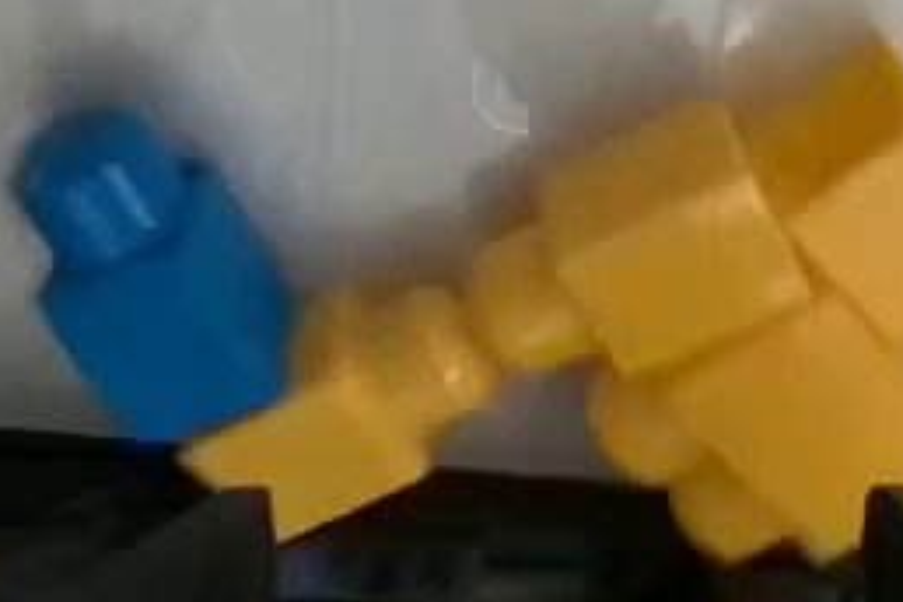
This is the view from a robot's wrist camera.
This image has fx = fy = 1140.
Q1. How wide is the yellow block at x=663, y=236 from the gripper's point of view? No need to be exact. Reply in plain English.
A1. The yellow block at x=663, y=236: about 39 millimeters.

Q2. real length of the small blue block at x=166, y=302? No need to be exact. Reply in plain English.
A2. Looks like 65 millimeters.

